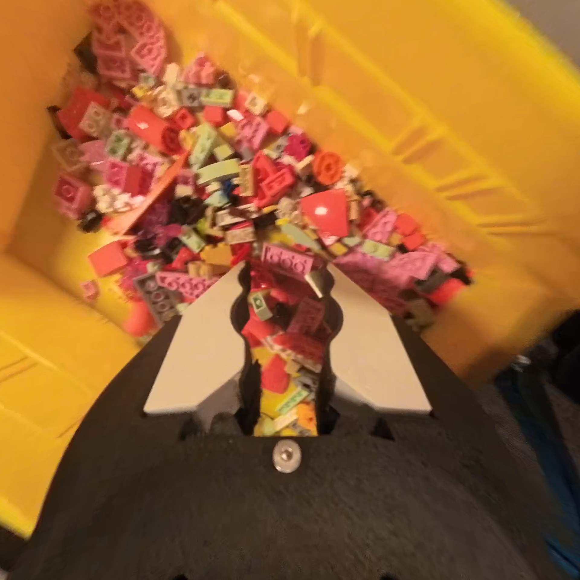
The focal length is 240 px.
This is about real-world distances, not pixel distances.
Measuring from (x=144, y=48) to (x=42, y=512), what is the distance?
0.633 ft

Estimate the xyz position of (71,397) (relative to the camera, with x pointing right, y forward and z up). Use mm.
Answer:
(-120, 133, -59)

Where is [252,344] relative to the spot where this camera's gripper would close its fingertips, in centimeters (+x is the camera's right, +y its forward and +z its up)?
(-2.6, 1.9, -5.3)

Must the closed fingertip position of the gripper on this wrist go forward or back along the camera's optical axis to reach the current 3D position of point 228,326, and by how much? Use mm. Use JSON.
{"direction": "back", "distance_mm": 64}

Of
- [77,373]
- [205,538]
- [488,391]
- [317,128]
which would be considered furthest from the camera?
[488,391]

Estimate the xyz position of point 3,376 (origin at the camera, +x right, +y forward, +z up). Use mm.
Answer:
(-145, 123, -44)

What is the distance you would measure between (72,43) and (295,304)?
19.1cm

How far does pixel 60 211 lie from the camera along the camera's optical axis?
0.16 m

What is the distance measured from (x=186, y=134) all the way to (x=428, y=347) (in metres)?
0.16

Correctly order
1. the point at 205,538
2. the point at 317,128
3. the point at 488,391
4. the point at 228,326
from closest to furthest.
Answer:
the point at 205,538 → the point at 228,326 → the point at 317,128 → the point at 488,391

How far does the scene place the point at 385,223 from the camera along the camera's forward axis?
5.76 inches

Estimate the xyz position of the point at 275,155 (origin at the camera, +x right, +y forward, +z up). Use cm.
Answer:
(-0.8, 13.7, 7.6)

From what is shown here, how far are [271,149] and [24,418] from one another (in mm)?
186

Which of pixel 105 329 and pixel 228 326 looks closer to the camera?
pixel 228 326

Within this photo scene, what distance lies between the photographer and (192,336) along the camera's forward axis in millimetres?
84

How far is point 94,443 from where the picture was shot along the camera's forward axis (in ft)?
0.18

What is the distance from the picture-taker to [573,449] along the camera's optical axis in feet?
2.85

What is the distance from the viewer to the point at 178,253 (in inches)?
5.98

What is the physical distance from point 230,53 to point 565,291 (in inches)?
7.10

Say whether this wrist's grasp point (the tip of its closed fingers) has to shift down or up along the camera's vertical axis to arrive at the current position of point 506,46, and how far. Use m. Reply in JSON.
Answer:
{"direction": "up", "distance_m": 0.032}

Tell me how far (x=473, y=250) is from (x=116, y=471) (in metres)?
0.16

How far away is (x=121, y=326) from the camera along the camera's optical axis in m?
0.18

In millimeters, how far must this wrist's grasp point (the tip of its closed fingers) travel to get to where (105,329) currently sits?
142

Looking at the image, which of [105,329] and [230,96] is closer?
[230,96]

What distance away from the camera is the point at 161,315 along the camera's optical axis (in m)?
0.16

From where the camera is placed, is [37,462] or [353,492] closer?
[353,492]

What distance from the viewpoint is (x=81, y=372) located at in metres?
0.15
